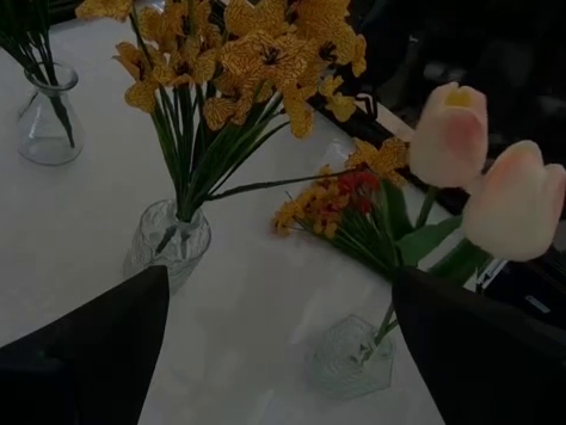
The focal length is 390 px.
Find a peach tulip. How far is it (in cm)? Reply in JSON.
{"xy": [512, 210], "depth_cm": 16.7}
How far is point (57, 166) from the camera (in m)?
0.41
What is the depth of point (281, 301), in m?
0.44
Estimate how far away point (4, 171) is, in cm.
38.6
